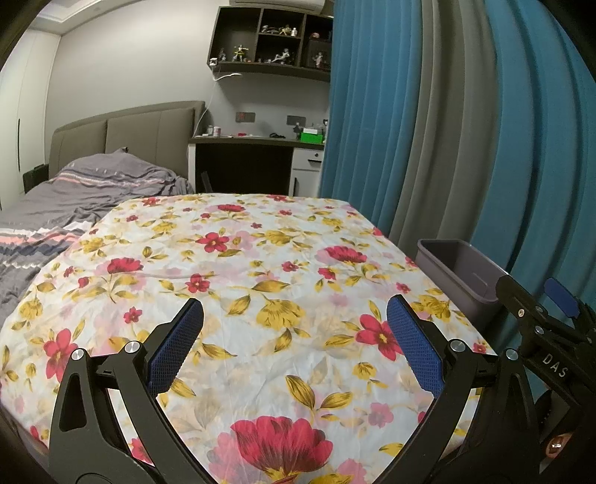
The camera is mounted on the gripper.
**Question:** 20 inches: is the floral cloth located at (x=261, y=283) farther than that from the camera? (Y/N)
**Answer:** N

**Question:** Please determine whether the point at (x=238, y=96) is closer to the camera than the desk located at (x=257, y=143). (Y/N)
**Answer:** N

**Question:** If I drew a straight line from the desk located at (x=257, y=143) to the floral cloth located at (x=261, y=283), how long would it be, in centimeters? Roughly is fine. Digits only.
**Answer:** 127

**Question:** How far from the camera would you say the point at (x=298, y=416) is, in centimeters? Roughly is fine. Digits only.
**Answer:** 16

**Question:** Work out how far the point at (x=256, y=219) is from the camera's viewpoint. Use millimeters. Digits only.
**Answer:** 566

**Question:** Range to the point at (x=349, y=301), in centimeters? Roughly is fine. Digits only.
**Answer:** 32

